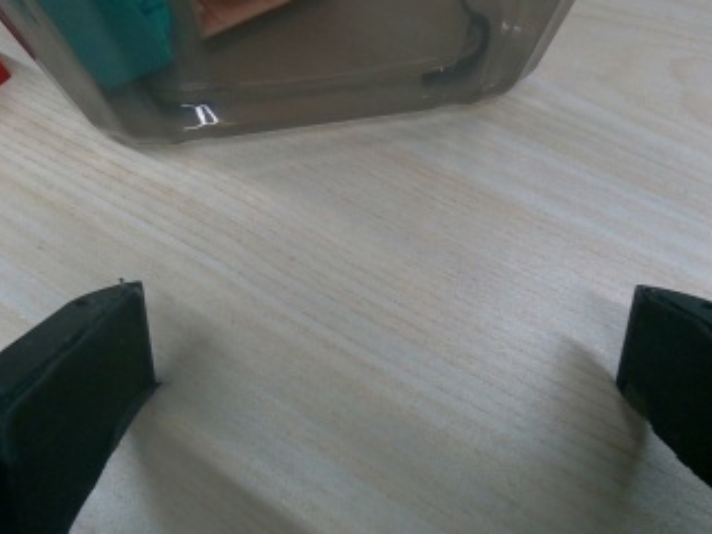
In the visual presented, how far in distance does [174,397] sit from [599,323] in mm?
90

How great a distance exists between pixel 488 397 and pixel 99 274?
3.46 inches

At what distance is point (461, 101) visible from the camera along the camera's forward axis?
0.430 feet

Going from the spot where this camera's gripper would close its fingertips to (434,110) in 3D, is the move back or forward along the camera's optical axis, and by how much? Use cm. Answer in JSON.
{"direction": "forward", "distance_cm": 1.9}

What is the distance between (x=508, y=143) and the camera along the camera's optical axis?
0.416ft

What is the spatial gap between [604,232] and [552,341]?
0.032 m

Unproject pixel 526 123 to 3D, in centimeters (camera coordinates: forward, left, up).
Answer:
(13.0, -4.5, 3.8)

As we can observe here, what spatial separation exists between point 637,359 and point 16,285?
0.409 ft

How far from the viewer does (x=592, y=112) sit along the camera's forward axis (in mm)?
132

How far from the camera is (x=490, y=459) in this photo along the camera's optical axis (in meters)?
0.091

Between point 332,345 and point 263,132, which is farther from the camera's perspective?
point 263,132

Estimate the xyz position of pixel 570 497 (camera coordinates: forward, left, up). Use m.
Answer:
(0.089, -0.039, -0.042)

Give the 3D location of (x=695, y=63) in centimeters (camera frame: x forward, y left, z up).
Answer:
(14.2, -9.8, 5.9)

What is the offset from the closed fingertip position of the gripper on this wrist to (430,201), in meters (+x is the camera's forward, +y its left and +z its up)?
(0.005, -0.012, 0.022)

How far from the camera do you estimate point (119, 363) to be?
7.2 centimetres

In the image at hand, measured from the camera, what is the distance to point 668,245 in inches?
4.48

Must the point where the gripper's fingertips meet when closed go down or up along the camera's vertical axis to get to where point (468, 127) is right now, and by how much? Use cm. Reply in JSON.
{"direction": "up", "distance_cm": 4.3}

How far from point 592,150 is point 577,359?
5.8 centimetres

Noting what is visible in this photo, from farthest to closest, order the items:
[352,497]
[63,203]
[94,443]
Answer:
[63,203], [352,497], [94,443]

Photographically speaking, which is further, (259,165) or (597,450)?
(259,165)

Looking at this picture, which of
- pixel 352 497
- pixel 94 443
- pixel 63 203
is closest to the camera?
pixel 94 443

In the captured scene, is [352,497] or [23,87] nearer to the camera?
[352,497]

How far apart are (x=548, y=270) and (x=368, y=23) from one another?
9.1 cm

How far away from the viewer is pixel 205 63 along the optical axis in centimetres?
13.6

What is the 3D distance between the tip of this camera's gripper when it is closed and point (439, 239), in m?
0.019

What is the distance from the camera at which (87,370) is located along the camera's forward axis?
0.065 meters

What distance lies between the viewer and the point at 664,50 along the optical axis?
145 mm
